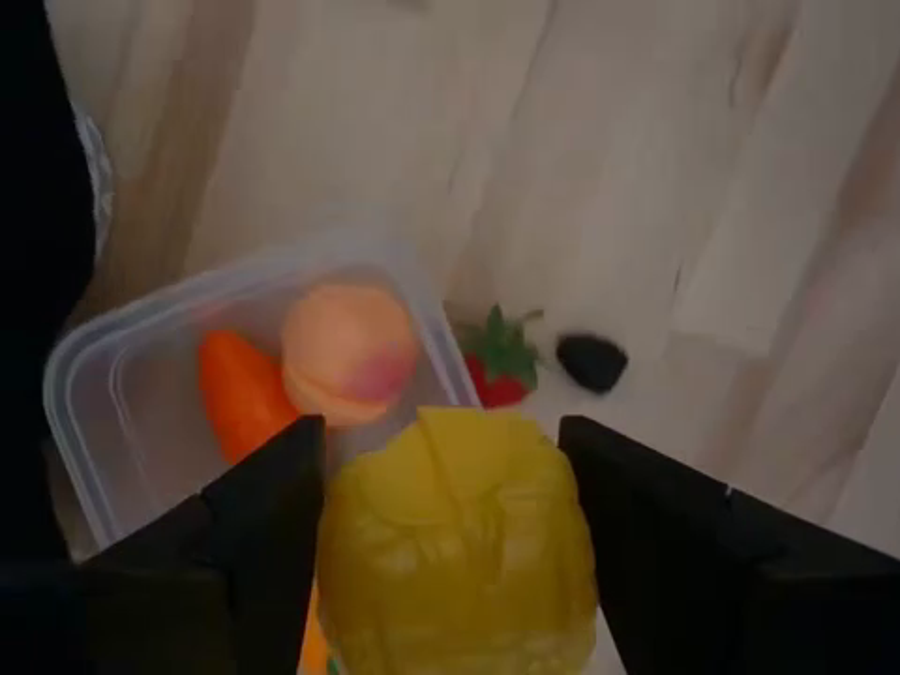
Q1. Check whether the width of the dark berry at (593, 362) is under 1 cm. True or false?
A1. false

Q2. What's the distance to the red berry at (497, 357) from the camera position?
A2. 24.4 cm

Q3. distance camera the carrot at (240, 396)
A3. 22.0 cm

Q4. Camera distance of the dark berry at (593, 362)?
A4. 23.9 cm

